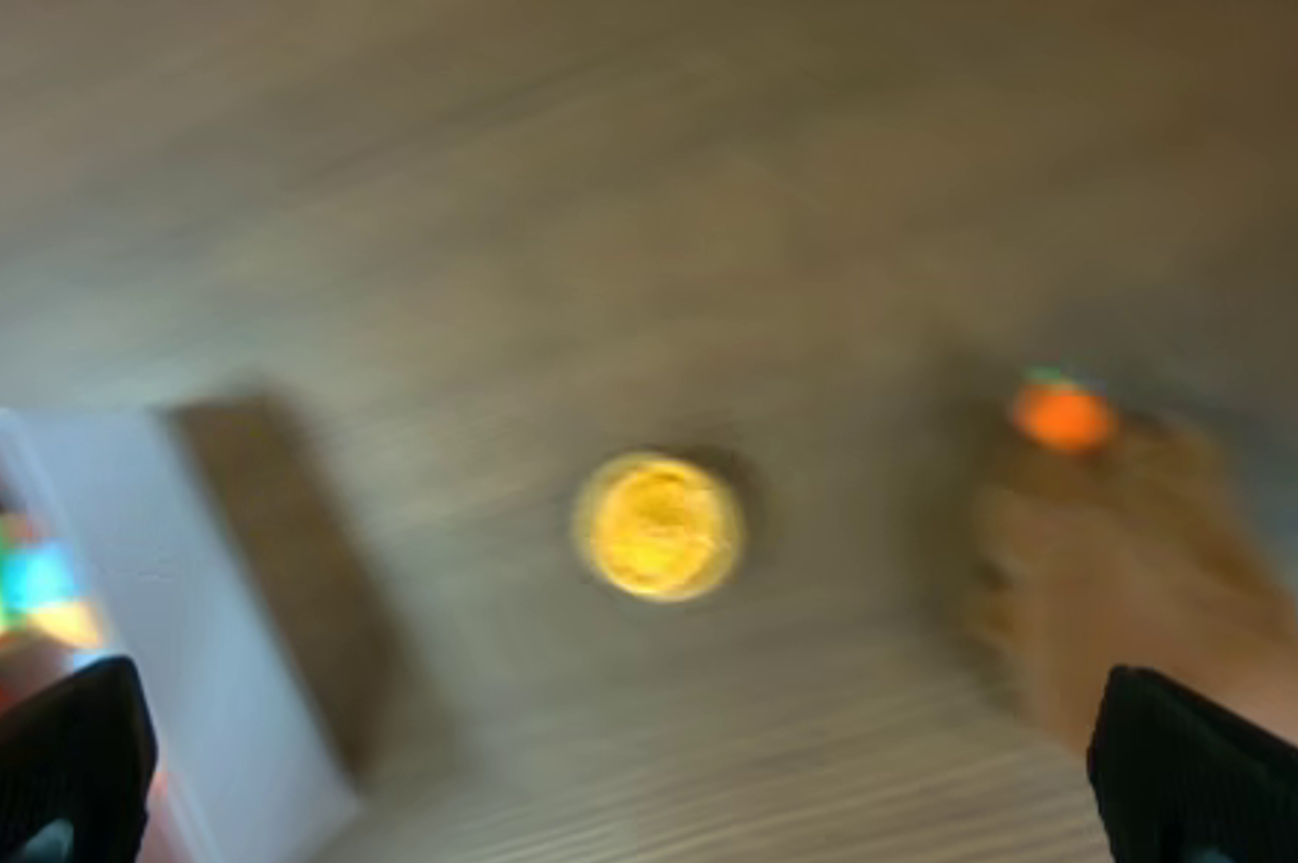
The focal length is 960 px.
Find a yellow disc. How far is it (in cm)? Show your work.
Position in the image: (659, 523)
Endpoints: (644, 597), (672, 459)
Size in pixels = √((672 − 644)² + (597 − 459)²) = 141 px
True size ≈ 5.1 cm
Distance = focal length × true size ÷ size in pixels = 960 × 5.1 ÷ 141 = 34.7 cm
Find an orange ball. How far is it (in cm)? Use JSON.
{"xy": [1064, 418], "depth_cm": 30.5}
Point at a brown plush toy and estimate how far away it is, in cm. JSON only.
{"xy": [1129, 582], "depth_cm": 27.2}
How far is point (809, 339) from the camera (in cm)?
36.7
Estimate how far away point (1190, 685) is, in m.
0.262
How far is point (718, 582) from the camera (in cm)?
36.7
